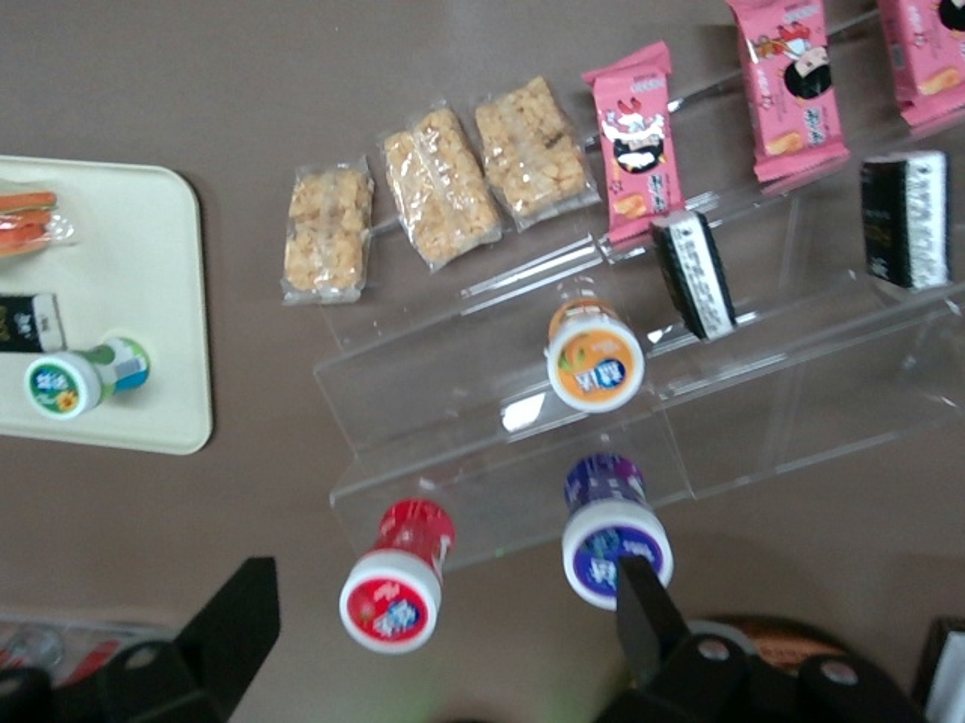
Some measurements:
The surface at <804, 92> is 65 millimeters above the work surface.
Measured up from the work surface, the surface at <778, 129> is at 66 millimeters.
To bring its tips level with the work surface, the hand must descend 359 millimeters.
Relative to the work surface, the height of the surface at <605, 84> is 64 millimeters.
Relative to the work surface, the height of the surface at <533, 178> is 55 millimeters.
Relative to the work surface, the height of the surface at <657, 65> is 60 millimeters.
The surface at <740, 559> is 0 millimeters above the work surface.
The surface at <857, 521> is 0 millimeters above the work surface.
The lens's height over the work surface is 493 millimeters.
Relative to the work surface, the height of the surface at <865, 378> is 56 millimeters.
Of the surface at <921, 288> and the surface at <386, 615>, the surface at <386, 615> is higher.
